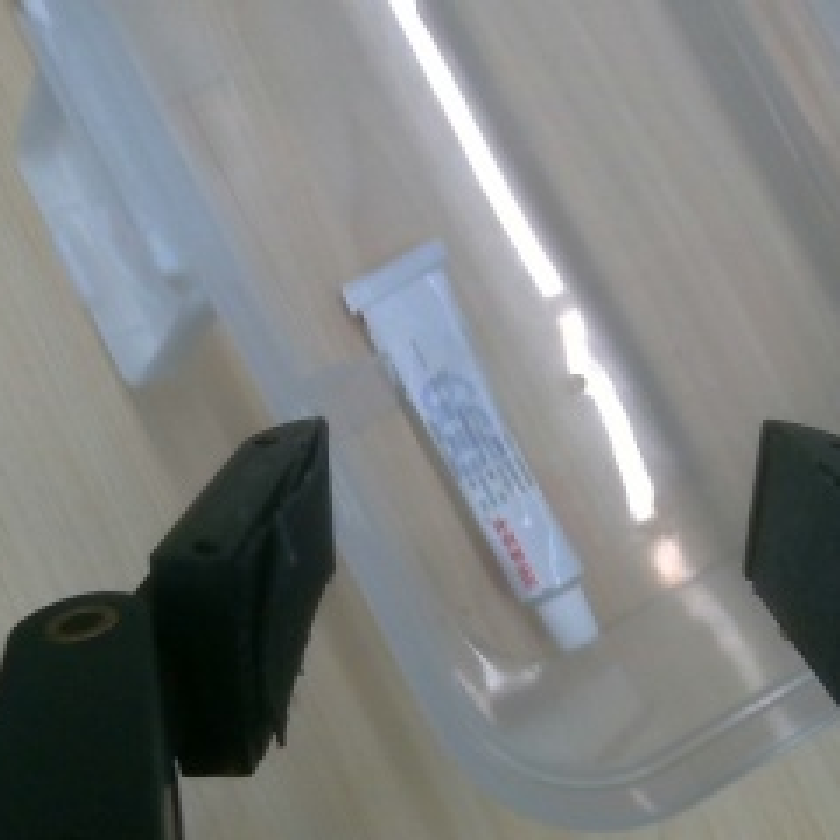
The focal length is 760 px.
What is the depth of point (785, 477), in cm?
9.5
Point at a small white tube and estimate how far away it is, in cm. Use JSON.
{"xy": [404, 302], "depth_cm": 23.7}
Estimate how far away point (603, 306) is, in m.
0.247
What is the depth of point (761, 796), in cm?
24.2
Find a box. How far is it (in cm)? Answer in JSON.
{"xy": [831, 215], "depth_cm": 25.4}
